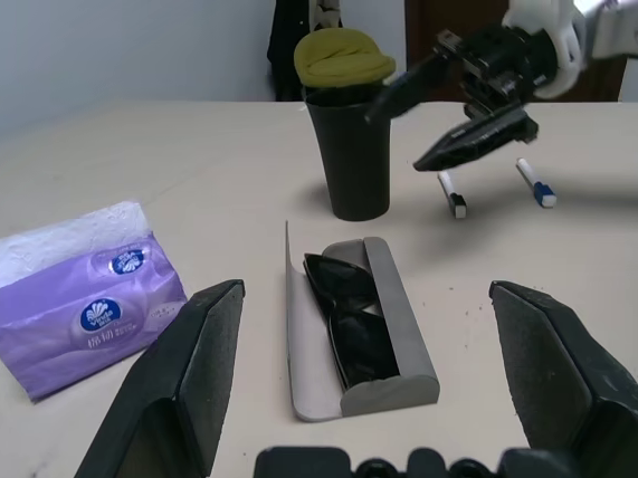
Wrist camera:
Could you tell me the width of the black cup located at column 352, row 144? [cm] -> 6.2 cm.
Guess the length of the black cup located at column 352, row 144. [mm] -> 127 mm.
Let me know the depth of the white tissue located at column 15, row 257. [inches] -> 11.4 in.
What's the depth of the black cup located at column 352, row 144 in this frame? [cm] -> 38.4 cm.
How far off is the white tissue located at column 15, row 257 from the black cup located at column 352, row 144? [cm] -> 26.7 cm.
